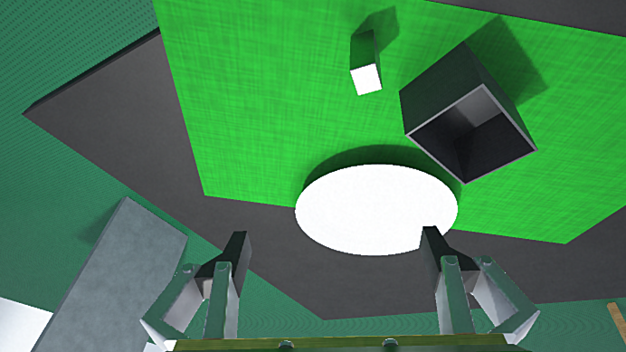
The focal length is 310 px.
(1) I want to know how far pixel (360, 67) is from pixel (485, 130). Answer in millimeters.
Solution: 181
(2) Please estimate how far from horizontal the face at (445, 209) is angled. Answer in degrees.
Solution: 38
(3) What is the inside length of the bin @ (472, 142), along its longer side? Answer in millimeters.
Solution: 97
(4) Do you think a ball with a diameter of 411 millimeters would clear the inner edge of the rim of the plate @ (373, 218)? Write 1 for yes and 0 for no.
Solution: 0
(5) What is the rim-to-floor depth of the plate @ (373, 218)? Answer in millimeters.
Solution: 26
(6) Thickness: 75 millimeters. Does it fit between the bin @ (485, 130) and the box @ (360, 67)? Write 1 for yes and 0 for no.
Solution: 0
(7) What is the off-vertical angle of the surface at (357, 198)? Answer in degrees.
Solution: 90
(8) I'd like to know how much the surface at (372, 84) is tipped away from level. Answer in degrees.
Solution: 0
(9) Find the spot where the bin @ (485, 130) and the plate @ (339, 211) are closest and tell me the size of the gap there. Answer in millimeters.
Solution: 38
